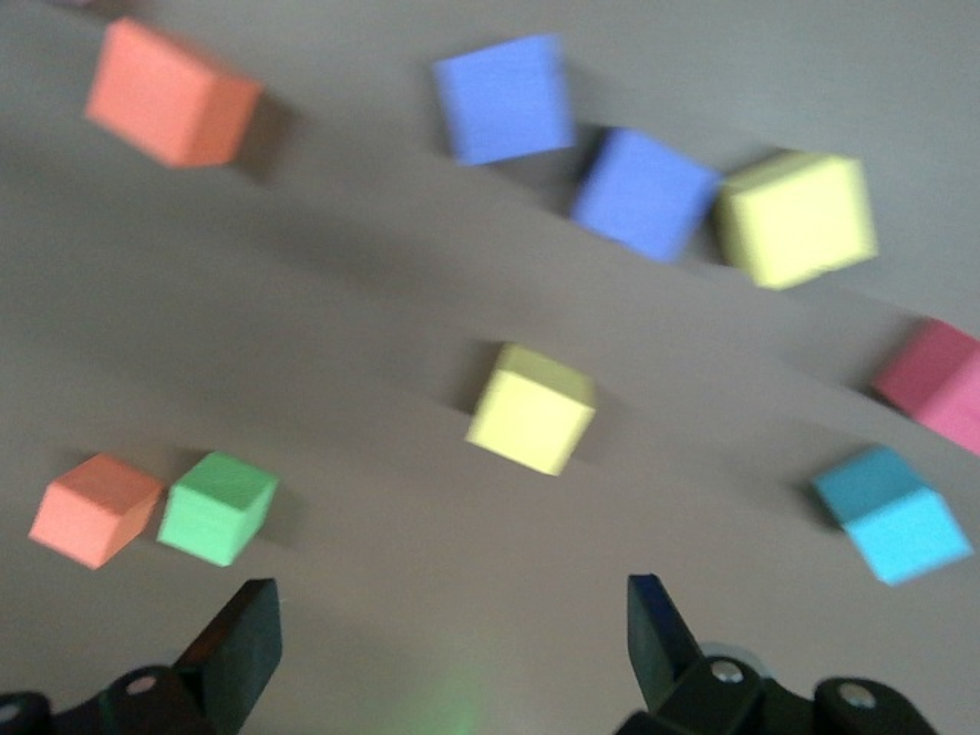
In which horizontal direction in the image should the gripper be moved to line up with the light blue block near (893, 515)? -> right
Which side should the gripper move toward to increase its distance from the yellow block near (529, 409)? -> left
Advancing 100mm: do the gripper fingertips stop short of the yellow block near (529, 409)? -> yes
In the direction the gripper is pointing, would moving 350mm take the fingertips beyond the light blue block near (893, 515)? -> yes
